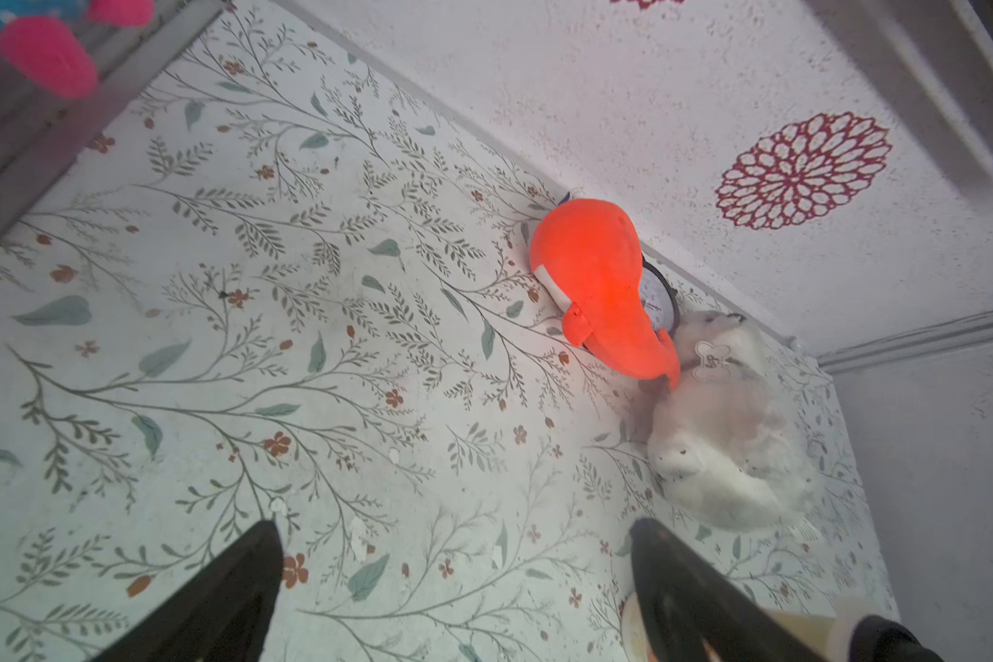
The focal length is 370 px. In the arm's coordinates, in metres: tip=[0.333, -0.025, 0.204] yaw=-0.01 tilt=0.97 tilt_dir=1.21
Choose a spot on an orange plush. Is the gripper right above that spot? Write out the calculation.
Orange plush: at (593, 274)
Spot straight below the gripper: (339, 517)
Offset right in the picture ≈ 0.202 m
Offset up in the picture ≈ 0.198 m
Picture right, in the arm's axes = (cos(yaw), sin(yaw)) = (cos(-0.01), sin(-0.01)) = (1.000, -0.010)
Picture up, in the arm's axes = (-sin(yaw), cos(yaw)) = (0.010, 1.000)
Move = offset right × picture right + offset up × picture up = 0.202 × (1.000, -0.010) + 0.198 × (0.010, 1.000) = (0.204, 0.196) m
Target = tip + move = (0.333, -0.025) + (0.204, 0.196) = (0.537, 0.171) m
Distance to move = √(0.204² + 0.196²) = 0.283 m
Lined up (within 0.02 m)? 0.283 ≥ 0.02, so no
